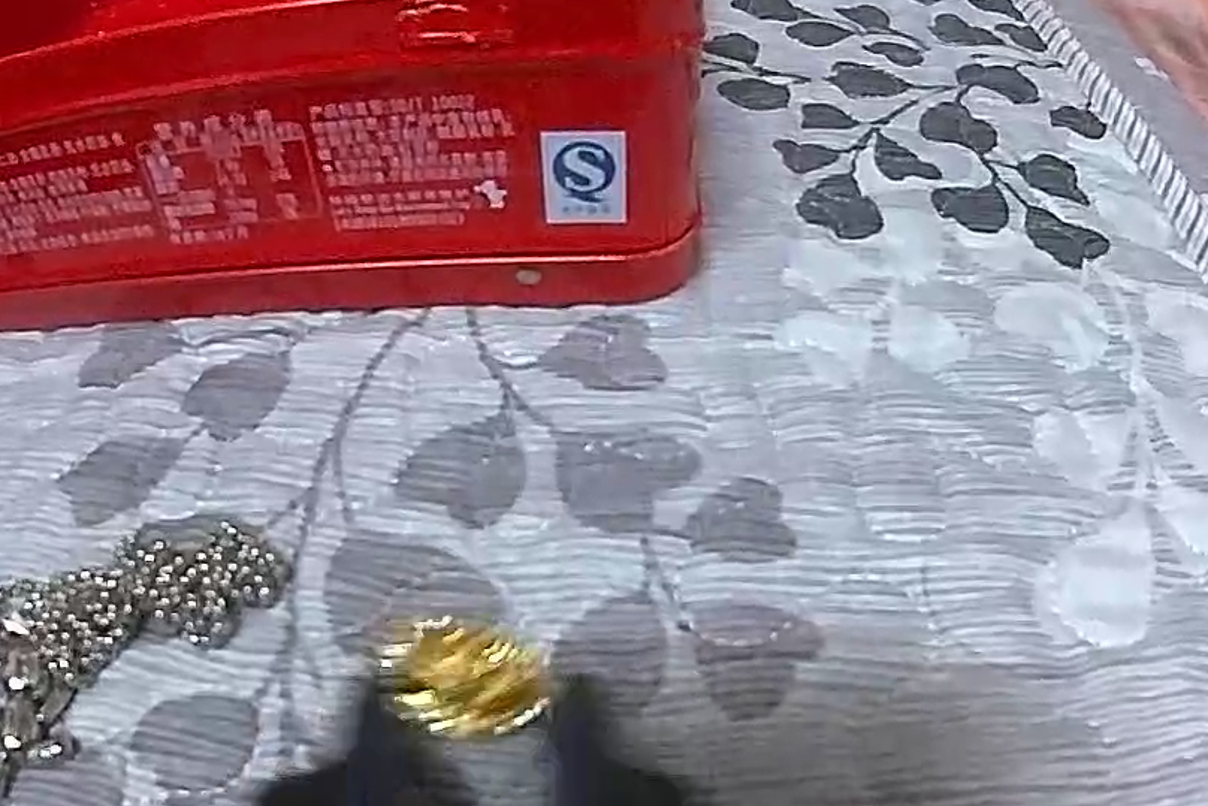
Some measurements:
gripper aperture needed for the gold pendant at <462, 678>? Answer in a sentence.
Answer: From the image, the width of the gold pendant at <462, 678> is estimated at 0.6 in.
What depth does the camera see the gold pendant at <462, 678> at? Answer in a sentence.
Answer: The gold pendant at <462, 678> lies at roughly 5.0 in from the camera.
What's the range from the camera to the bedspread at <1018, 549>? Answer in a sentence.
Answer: Seen from the camera, the bedspread at <1018, 549> lies at a depth of 5.2 in.
